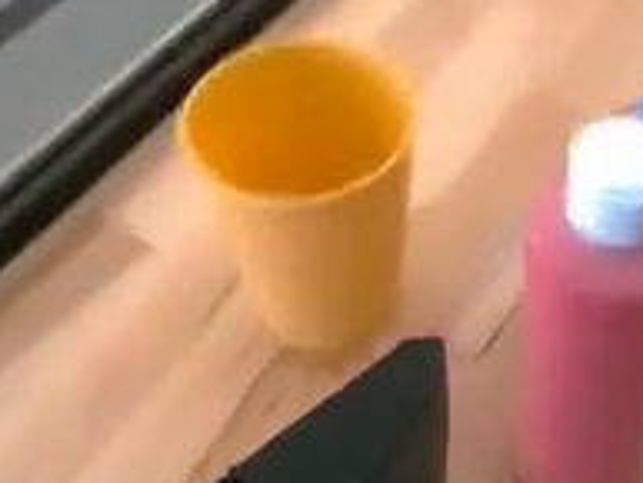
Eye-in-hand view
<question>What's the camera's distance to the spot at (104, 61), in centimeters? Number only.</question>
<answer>190.4</answer>
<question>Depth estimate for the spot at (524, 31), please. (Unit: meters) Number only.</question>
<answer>0.549</answer>
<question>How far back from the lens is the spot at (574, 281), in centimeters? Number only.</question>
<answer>27.6</answer>
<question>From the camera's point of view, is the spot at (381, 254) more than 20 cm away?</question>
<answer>yes</answer>
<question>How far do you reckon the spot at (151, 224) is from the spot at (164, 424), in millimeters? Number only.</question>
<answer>102</answer>
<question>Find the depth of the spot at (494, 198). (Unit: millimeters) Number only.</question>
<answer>479</answer>
